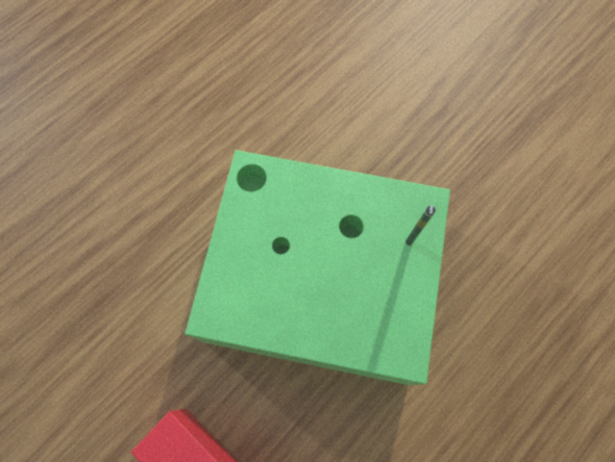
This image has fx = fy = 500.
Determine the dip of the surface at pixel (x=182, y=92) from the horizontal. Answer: 0 deg
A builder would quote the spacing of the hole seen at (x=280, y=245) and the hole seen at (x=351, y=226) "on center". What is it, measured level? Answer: 43 mm
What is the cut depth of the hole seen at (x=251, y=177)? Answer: 15 mm
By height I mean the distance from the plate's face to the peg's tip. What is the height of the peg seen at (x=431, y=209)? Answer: 54 mm
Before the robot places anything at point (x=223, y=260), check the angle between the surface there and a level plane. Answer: 0 deg
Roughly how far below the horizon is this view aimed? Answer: 72 deg
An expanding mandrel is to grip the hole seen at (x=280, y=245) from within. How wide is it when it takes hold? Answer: 11 mm
